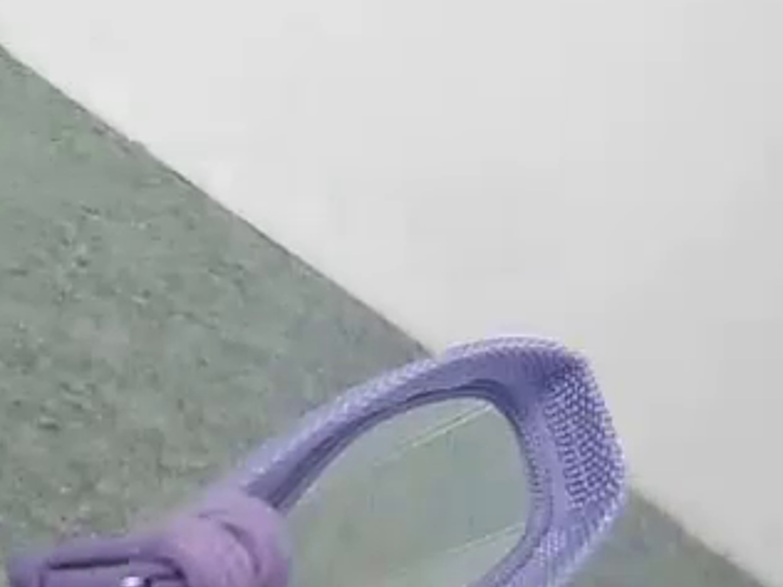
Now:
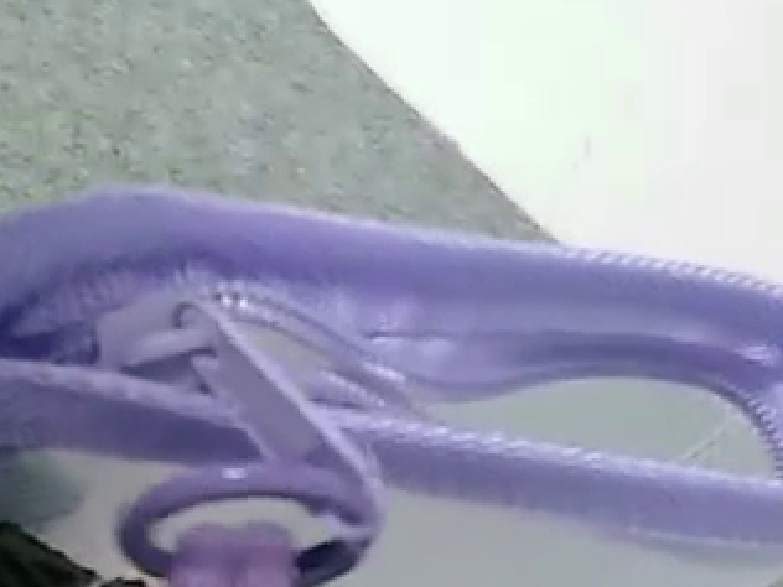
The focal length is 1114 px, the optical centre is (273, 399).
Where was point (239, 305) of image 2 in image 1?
moved
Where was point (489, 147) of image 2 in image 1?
[171, 143]
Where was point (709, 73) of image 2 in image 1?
[344, 55]
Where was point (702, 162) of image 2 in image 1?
[353, 133]
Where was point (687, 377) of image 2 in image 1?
moved
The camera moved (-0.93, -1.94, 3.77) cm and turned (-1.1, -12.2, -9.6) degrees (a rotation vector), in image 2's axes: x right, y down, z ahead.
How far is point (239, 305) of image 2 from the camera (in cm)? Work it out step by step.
Same point in image 1: it moved, so can't triangulate
Estimated depth ≈ 10.9 cm
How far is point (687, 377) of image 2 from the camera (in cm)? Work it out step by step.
Same point in image 1: it moved, so can't triangulate
Estimated depth ≈ 14.2 cm
